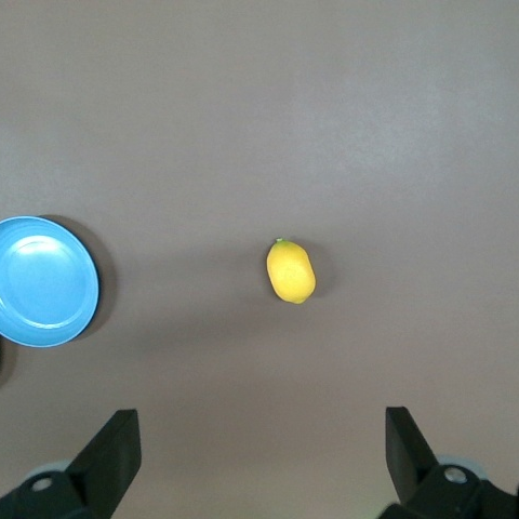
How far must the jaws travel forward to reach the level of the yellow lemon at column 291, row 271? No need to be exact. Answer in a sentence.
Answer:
Looking down the gripper's axis, the fingertips are behind the yellow lemon at column 291, row 271 by 38 cm.
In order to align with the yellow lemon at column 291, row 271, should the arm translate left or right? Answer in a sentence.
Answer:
Compared with the jaws, the yellow lemon at column 291, row 271 is off to the right.
